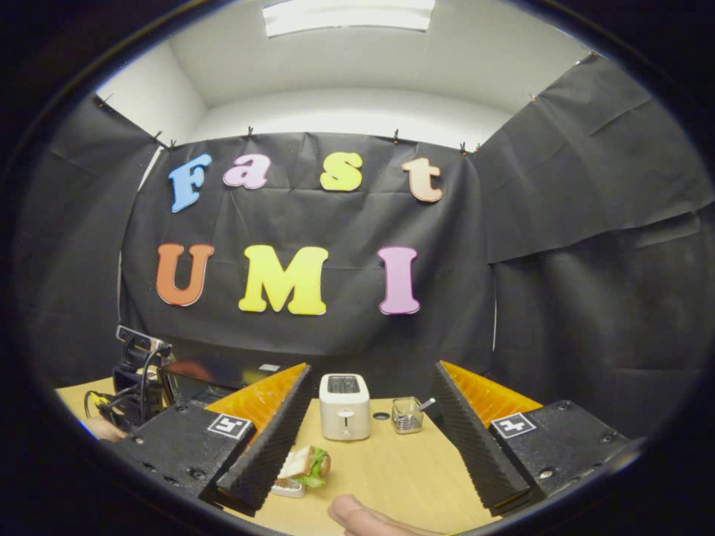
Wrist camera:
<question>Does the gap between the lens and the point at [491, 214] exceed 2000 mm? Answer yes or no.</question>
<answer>no</answer>
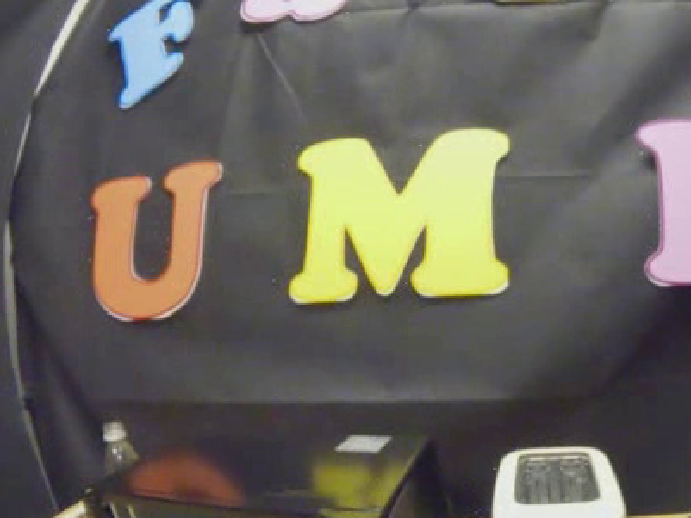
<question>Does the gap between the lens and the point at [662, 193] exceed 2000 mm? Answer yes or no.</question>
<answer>no</answer>
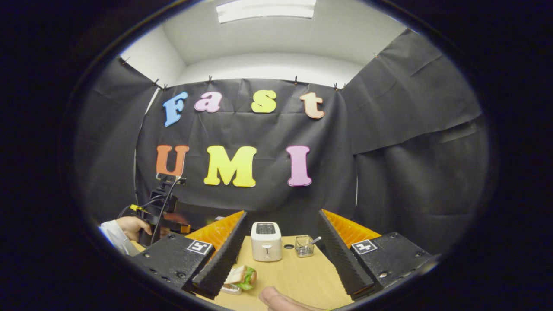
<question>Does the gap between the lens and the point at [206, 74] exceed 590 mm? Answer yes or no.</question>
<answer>yes</answer>
